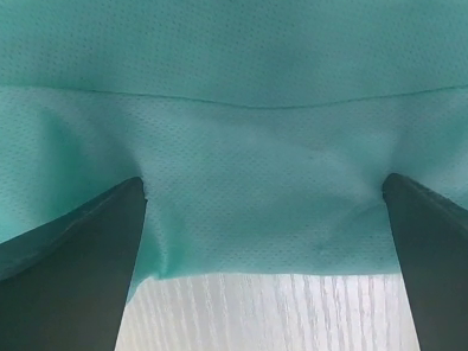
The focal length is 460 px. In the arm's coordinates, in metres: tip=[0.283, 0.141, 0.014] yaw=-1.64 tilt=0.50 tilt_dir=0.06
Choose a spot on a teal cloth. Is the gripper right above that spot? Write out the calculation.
Teal cloth: at (258, 29)
Where the gripper would land: (264, 187)
Gap right in the image ≈ -0.001 m
Gap up in the image ≈ 0.051 m
Image right, in the arm's axes = (cos(yaw), sin(yaw)) = (cos(-1.64), sin(-1.64)) = (-0.069, -0.998)
Image up, in the arm's axes = (-sin(yaw), cos(yaw)) = (0.998, -0.069)
Move = gap right × image right + gap up × image up = -0.001 × (-0.069, -0.998) + 0.051 × (0.998, -0.069) = (0.051, -0.003) m
Goal = tip + move = (0.283, 0.141) + (0.051, -0.003) = (0.334, 0.138) m
Length of the move = √(0.051² + (-0.003)²) = 0.051 m
Lined up (within 0.02 m)? 0.051 ≥ 0.02, so no
